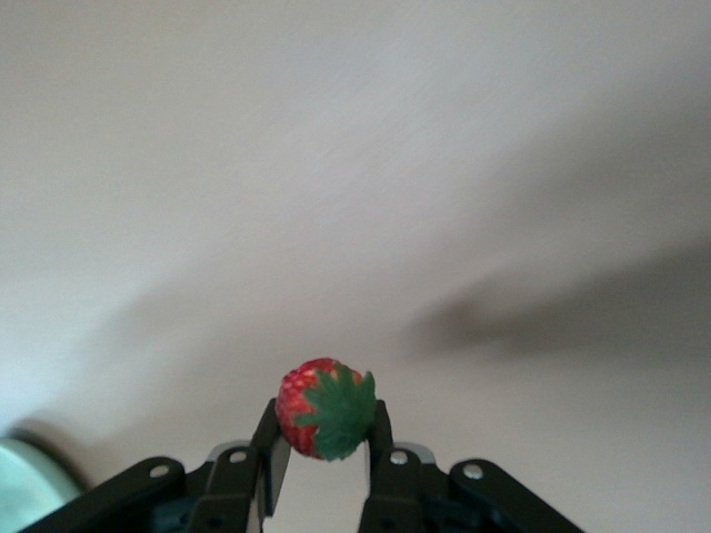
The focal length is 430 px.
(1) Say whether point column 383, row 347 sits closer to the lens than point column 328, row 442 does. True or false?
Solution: False
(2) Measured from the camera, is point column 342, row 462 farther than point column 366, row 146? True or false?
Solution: True
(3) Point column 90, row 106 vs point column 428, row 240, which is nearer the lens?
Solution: Point column 428, row 240
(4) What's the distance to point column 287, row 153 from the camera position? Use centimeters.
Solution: 23.0 cm
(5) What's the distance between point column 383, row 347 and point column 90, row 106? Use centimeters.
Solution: 24.1 cm
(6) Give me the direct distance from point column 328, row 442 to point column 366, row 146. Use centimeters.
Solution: 13.9 cm
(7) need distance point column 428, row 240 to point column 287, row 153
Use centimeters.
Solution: 8.9 cm
